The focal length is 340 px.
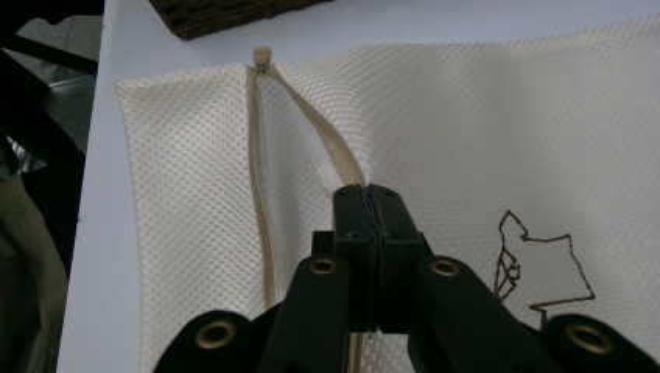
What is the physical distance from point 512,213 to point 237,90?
0.17 metres

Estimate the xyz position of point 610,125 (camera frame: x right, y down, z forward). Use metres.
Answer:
(0.173, -0.038, 0.207)

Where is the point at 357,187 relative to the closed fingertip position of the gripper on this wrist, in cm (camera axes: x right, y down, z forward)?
(0.1, -0.6, 0.3)

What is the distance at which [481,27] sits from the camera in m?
0.26

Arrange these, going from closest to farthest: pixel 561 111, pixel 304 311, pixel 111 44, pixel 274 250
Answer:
pixel 304 311, pixel 274 250, pixel 561 111, pixel 111 44

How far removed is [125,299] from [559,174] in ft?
0.89

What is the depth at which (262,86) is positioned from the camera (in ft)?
0.59

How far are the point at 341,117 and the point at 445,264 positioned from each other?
0.12 metres

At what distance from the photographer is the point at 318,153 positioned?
6.68 inches

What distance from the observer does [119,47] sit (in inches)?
12.13

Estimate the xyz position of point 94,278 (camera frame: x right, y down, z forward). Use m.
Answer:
(-0.151, 0.060, 0.216)

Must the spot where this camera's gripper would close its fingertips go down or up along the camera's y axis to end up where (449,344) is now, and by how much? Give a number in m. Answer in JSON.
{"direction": "down", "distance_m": 0.018}

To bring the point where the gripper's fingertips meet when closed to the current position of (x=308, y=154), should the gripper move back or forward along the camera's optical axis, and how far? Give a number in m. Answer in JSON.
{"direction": "forward", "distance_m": 0.059}

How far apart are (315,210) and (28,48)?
54.04 inches

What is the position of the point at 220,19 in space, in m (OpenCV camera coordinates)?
(-0.092, -0.141, 0.285)

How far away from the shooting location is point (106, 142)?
26.3 centimetres

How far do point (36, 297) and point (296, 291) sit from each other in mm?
373

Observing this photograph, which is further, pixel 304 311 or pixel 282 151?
pixel 282 151

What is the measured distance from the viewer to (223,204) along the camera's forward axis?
6.75 inches

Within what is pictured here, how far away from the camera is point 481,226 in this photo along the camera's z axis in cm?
19.1

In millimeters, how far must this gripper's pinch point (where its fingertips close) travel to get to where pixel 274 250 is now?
69

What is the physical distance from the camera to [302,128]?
17.5 cm

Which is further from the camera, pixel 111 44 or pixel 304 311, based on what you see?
pixel 111 44

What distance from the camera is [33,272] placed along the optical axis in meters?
0.32

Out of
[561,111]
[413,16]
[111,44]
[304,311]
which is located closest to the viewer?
[304,311]

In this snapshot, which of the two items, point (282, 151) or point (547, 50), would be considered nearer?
point (282, 151)

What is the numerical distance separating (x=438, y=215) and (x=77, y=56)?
55.10 inches
